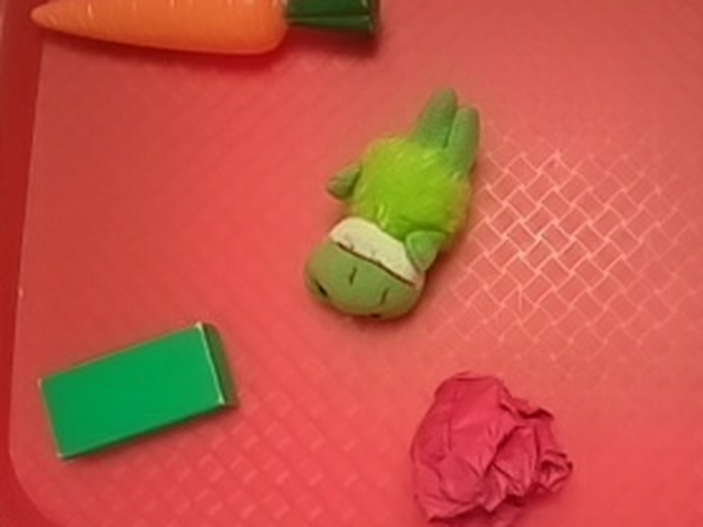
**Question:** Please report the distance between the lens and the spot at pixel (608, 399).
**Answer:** 26.7 centimeters

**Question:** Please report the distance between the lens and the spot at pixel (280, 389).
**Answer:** 28.5 centimeters

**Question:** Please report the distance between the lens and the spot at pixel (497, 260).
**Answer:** 28.2 centimeters

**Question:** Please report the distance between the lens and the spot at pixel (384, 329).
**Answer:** 28.3 centimeters

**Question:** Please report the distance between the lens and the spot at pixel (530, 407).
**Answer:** 25.2 centimeters

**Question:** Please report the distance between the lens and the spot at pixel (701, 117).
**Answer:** 28.2 centimeters

